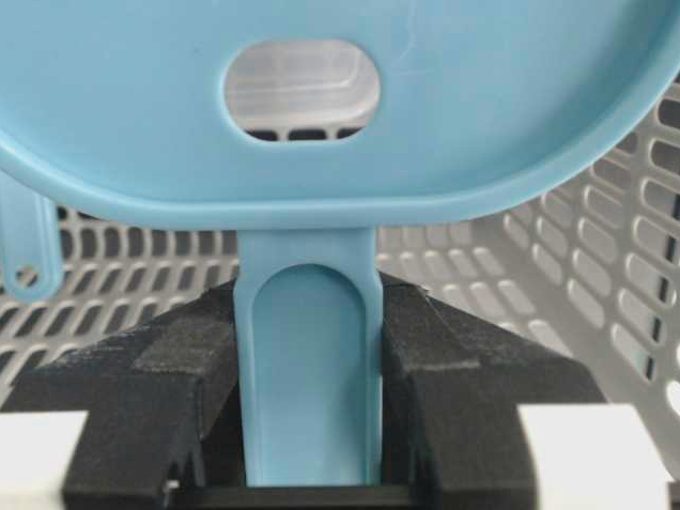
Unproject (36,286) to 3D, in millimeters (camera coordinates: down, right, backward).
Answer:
(14, -135, -300)

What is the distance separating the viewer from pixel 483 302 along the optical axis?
14.23 inches

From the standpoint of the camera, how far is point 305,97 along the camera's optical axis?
334 mm

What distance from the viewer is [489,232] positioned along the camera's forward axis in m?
0.408

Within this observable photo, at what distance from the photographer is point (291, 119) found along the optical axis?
1.107 ft

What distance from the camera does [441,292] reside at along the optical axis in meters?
0.367

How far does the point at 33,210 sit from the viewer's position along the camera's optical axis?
11.52 inches

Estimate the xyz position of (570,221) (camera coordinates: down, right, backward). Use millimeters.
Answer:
(-16, 114, -338)

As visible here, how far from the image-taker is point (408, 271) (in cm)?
38.5

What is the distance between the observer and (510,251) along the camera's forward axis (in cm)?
38.8

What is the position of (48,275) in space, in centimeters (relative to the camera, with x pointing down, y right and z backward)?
(0.9, -13.0, -30.1)

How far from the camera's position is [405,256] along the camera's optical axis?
39.7cm
